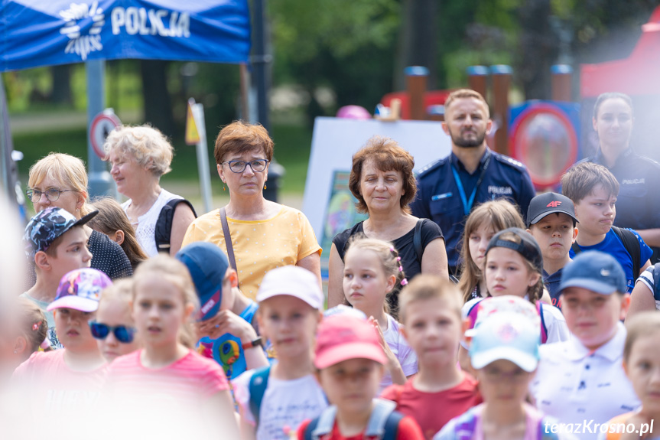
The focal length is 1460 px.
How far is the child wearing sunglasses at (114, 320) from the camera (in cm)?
615.6
